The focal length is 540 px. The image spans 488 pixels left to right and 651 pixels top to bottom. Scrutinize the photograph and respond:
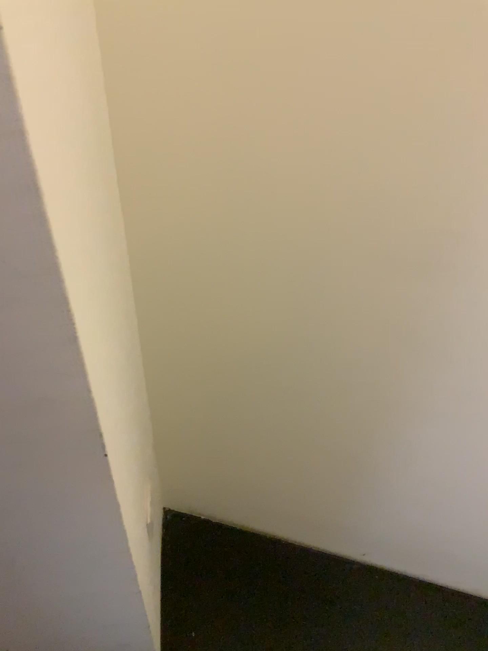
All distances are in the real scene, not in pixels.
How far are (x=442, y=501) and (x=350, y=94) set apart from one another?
2.85 feet

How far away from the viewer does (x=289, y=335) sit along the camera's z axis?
3.08 feet

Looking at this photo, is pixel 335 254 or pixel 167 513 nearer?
pixel 335 254

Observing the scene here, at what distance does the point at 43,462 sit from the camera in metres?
0.62

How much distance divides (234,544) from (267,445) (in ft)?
1.38

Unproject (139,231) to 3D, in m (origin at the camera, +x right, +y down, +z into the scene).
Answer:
(-0.17, -0.14, 0.88)

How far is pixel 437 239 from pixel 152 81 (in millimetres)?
428

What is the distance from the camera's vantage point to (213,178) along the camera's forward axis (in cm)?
77

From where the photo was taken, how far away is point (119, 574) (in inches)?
33.8

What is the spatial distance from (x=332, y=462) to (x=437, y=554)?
39 cm

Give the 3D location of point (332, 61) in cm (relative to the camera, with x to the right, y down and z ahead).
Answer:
(10, -29, 62)

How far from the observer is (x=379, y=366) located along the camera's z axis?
0.93 m

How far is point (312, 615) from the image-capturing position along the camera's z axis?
1316mm

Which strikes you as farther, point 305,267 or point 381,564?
point 381,564

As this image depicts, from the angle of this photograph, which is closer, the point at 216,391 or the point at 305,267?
the point at 305,267

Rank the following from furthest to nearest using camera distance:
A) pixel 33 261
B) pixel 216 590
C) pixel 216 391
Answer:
pixel 216 590 > pixel 216 391 > pixel 33 261

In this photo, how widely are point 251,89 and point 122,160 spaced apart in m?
0.23

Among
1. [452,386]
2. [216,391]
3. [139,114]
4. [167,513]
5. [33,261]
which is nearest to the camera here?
[33,261]

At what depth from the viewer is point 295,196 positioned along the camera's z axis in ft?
2.47

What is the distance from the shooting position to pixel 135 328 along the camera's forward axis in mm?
1005

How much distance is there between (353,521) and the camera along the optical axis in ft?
4.25

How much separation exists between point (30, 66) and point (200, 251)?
525 millimetres

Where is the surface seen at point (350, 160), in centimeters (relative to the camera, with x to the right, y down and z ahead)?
(14, -20, 69)
